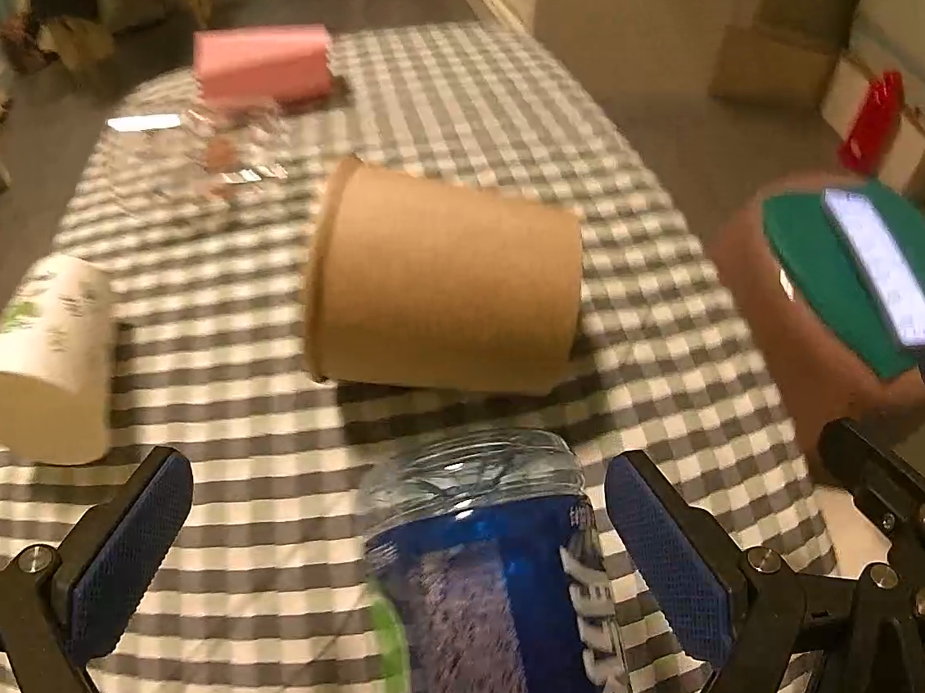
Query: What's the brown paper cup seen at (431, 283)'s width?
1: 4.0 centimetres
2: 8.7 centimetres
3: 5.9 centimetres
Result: 2
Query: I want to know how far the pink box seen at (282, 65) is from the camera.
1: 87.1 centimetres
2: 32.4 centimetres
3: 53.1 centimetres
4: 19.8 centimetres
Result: 2
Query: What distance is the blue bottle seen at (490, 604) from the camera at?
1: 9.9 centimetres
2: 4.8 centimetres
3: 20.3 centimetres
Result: 1
